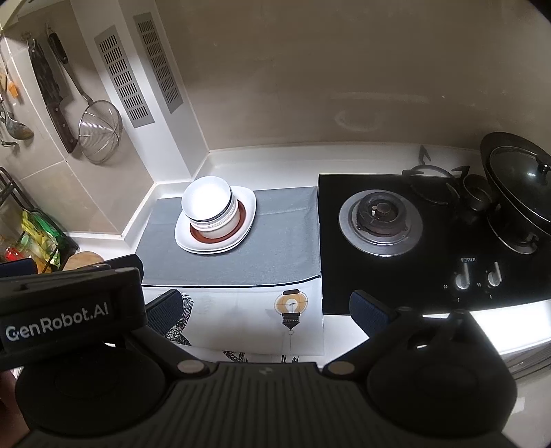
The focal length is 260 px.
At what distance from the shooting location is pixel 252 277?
0.54m

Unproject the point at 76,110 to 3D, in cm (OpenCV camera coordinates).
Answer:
(-46.4, -28.7, 41.6)

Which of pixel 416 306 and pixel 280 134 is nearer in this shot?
pixel 416 306

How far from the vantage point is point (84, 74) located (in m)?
0.41

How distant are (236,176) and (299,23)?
1.609 feet

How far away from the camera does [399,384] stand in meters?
0.05

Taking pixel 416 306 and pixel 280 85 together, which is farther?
pixel 280 85

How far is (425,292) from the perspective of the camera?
1.420 feet

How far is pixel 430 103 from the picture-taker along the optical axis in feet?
1.77

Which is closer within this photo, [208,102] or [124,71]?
[124,71]

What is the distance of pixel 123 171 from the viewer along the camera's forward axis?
2.055 feet

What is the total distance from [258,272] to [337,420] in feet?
1.66

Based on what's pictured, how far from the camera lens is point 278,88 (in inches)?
24.07

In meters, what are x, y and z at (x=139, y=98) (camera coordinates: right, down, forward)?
(-0.345, -0.347, 0.528)

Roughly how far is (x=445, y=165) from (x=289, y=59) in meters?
0.54

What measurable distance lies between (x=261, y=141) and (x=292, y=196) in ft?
0.74

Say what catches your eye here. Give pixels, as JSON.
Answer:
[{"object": "black glass gas hob", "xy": [427, 276]}]

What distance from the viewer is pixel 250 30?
1.597 ft
